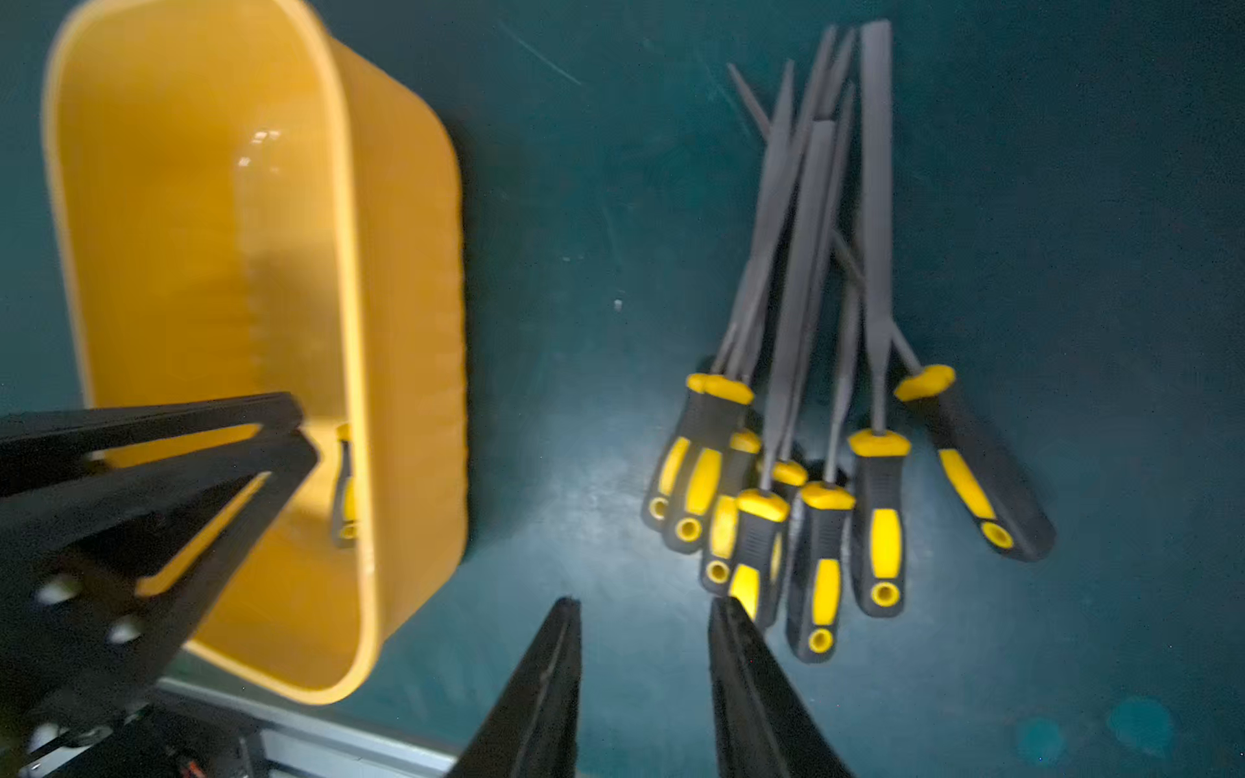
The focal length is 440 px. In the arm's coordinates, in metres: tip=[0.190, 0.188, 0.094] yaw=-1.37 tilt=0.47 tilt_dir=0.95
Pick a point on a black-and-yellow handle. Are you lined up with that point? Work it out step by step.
Black-and-yellow handle: at (983, 471)
Where the gripper would land: (681, 523)
Error right in the image ≈ 0.090 m
Error up in the image ≈ 0.021 m
Image right, in the arm's axes = (cos(yaw), sin(yaw)) = (cos(-1.37), sin(-1.37)) = (0.199, -0.980)
Image up, in the arm's axes = (-sin(yaw), cos(yaw)) = (0.980, 0.199)
Move = error right × image right + error up × image up = 0.090 × (0.199, -0.980) + 0.021 × (0.980, 0.199) = (0.038, -0.084) m
New position = tip + move = (0.190, 0.188) + (0.038, -0.084) = (0.228, 0.104) m
Distance to move = √(0.038² + (-0.084)²) = 0.092 m
Lined up (within 0.02 m)? 0.092 ≥ 0.02, so no
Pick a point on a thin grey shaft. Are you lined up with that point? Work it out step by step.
Thin grey shaft: at (801, 260)
Where the gripper would land: (681, 523)
Error right in the image ≈ 0.035 m
Error up in the image ≈ 0.084 m
Image right, in the arm's axes = (cos(yaw), sin(yaw)) = (cos(-1.37), sin(-1.37)) = (0.199, -0.980)
Image up, in the arm's axes = (-sin(yaw), cos(yaw)) = (0.980, 0.199)
Move = error right × image right + error up × image up = 0.035 × (0.199, -0.980) + 0.084 × (0.980, 0.199) = (0.089, -0.018) m
New position = tip + move = (0.190, 0.188) + (0.089, -0.018) = (0.279, 0.170) m
Distance to move = √(0.089² + (-0.018)²) = 0.091 m
Lined up (within 0.02 m)? 0.091 ≥ 0.02, so no
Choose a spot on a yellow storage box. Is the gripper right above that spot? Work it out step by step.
Yellow storage box: at (253, 171)
Where the gripper would land: (681, 523)
Error right in the image ≈ -0.244 m
Error up in the image ≈ 0.139 m
Image right, in the arm's axes = (cos(yaw), sin(yaw)) = (cos(-1.37), sin(-1.37)) = (0.199, -0.980)
Image up, in the arm's axes = (-sin(yaw), cos(yaw)) = (0.980, 0.199)
Move = error right × image right + error up × image up = -0.244 × (0.199, -0.980) + 0.139 × (0.980, 0.199) = (0.088, 0.267) m
New position = tip + move = (0.190, 0.188) + (0.088, 0.267) = (0.278, 0.455) m
Distance to move = √(0.088² + 0.267²) = 0.281 m
Lined up (within 0.02 m)? 0.281 ≥ 0.02, so no
